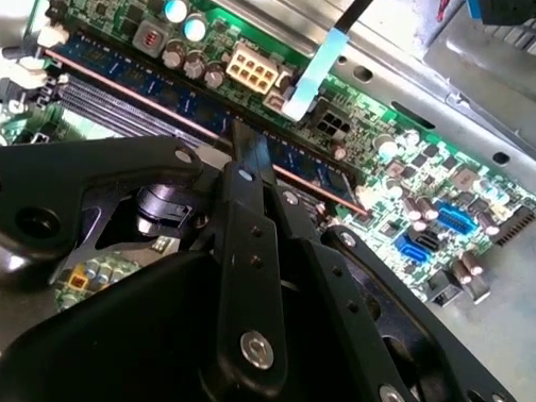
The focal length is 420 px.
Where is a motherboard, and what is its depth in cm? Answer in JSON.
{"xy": [150, 59], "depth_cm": 16.5}
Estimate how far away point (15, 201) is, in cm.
7.0
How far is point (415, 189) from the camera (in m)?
0.200
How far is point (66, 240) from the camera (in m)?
0.069
